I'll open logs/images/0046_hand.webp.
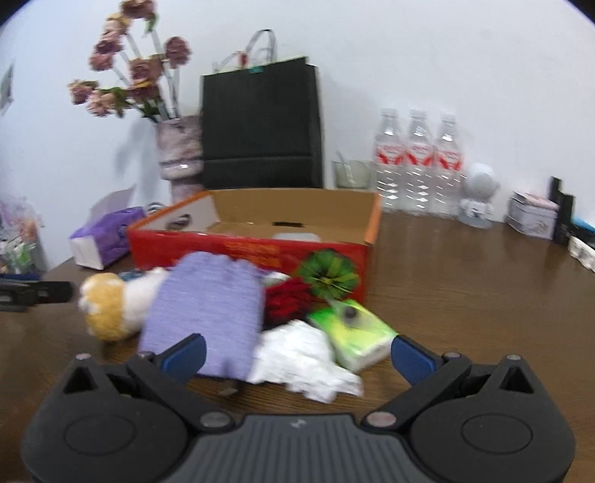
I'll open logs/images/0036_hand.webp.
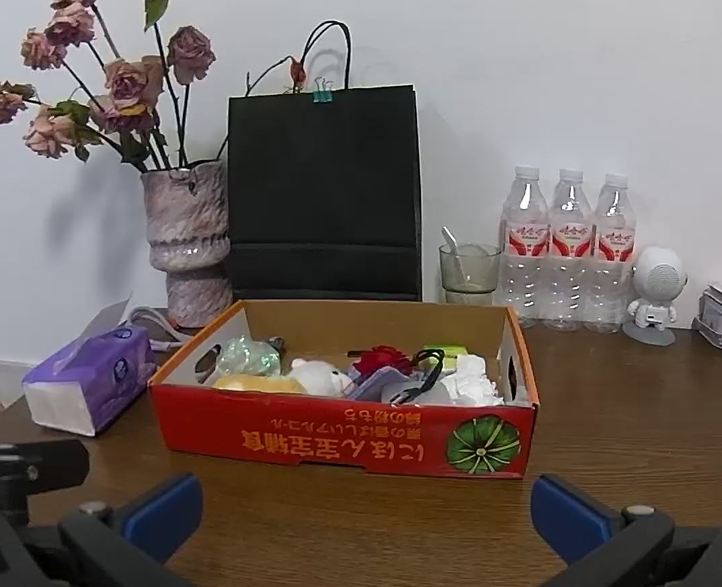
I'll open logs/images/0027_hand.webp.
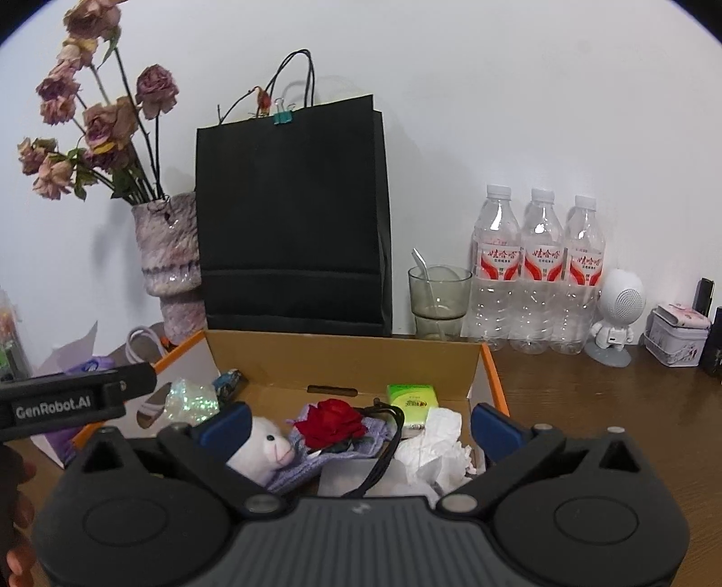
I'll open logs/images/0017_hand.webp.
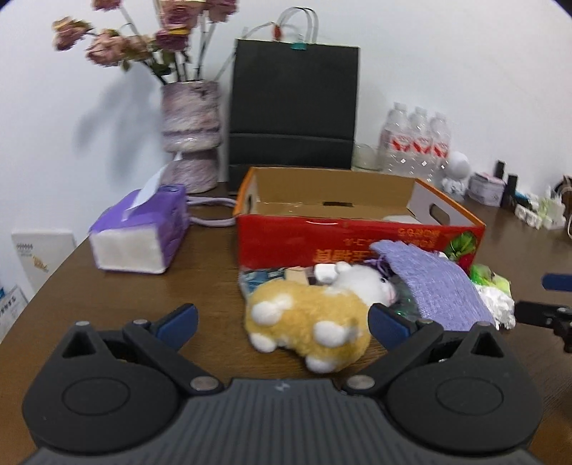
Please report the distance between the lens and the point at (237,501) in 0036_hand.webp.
Approximately 37.5 cm.
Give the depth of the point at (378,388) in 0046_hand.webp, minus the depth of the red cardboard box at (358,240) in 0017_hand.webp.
-10.3 cm.
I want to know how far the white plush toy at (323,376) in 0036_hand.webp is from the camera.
Approximately 47.7 cm.
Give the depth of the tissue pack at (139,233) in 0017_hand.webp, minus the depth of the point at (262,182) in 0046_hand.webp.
-31.6 cm.
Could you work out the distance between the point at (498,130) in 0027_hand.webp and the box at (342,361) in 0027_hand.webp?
Approximately 37.3 cm.
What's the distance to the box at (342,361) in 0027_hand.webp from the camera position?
Approximately 36.8 cm.
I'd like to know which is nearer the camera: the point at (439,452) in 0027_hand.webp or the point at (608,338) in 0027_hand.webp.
The point at (439,452) in 0027_hand.webp.
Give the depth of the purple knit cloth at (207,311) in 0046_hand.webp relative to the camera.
Approximately 21.8 cm.
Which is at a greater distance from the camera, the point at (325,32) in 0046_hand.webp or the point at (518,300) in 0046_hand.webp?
The point at (325,32) in 0046_hand.webp.
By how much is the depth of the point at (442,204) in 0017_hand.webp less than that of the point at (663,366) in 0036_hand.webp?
17.2 cm.
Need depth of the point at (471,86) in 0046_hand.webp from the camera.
Approximately 47.3 cm.
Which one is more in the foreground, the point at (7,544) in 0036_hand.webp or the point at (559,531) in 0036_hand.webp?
The point at (7,544) in 0036_hand.webp.
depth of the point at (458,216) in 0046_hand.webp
Approximately 55.8 cm.
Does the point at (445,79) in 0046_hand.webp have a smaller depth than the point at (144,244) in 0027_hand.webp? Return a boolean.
False
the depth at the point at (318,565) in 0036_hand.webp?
Approximately 31.0 cm.
